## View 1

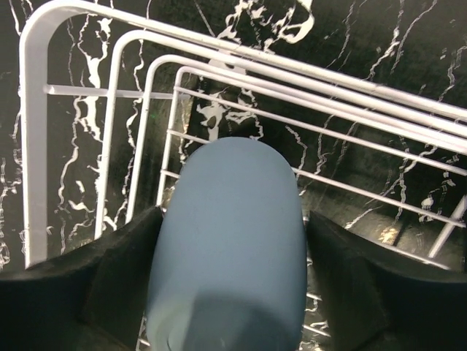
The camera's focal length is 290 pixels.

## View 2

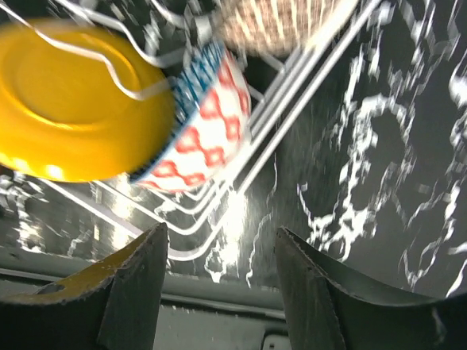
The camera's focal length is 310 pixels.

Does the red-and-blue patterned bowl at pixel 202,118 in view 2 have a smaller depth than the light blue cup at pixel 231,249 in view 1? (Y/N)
N
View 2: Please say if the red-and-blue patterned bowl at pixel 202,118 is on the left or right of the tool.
left
